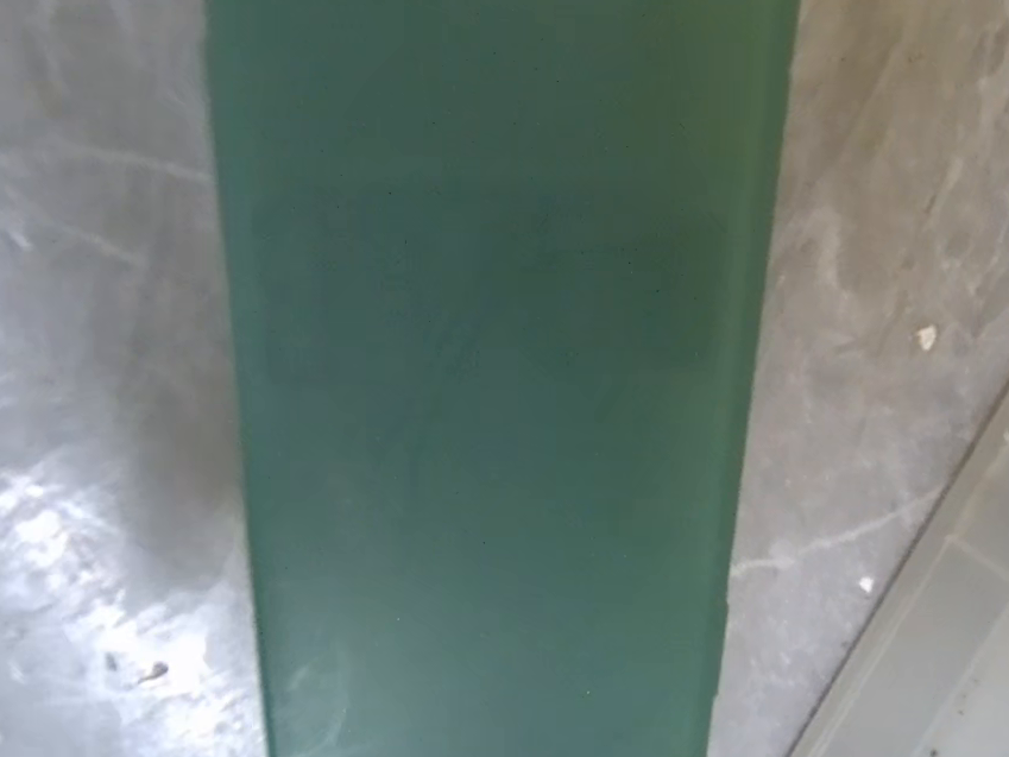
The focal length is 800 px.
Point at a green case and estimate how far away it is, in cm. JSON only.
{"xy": [494, 56], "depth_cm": 9.0}
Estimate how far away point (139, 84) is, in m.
0.101
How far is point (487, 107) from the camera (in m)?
0.092
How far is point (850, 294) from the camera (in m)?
0.146
